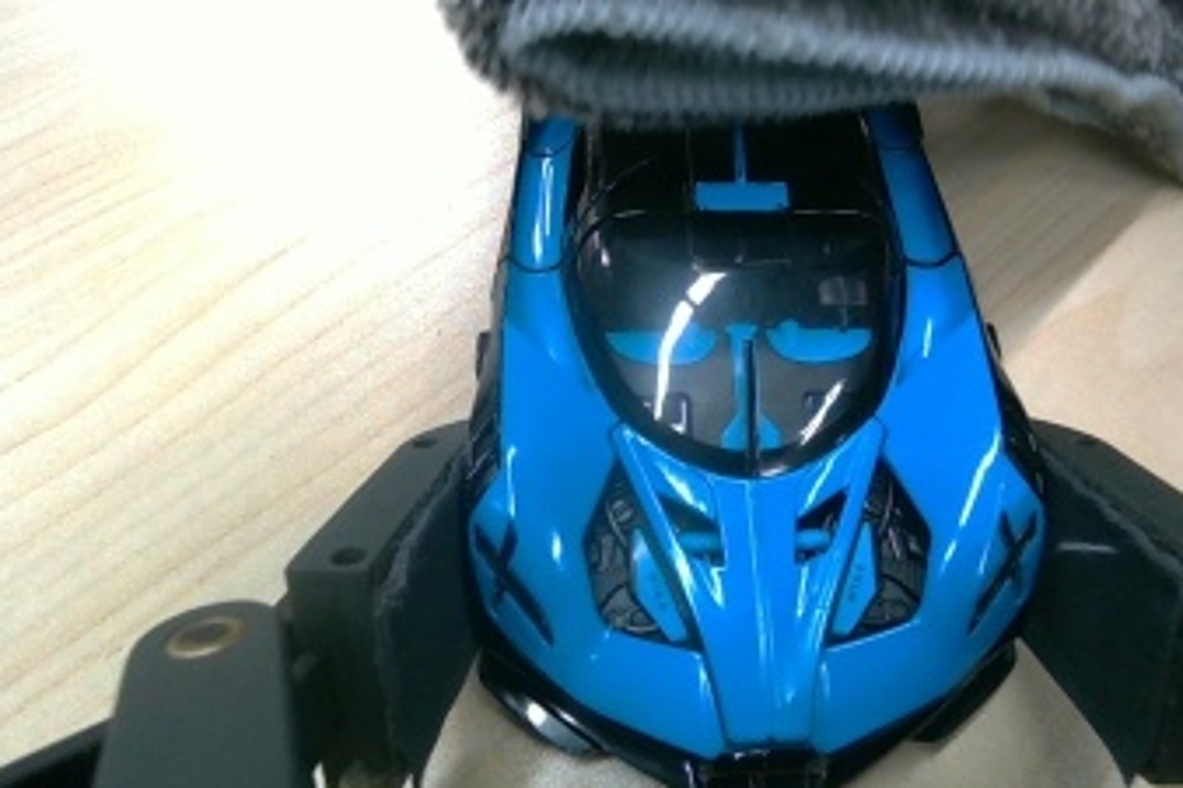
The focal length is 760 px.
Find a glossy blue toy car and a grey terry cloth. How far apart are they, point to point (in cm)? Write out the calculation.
Glossy blue toy car: at (757, 471), depth ≈ 8.0 cm
Grey terry cloth: at (1128, 64), depth ≈ 11.7 cm
Offset in the image plane ≈ 8.6 cm
Depth offset = 11.7 − 8.0 = 3.7 cm
Total distance = √(offset in the image plane² + depth offset²) = √(8.6² + 3.7²) = 9.4 cm
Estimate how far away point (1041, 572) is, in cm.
8.1
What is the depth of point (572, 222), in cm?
9.2
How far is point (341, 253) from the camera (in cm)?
13.4
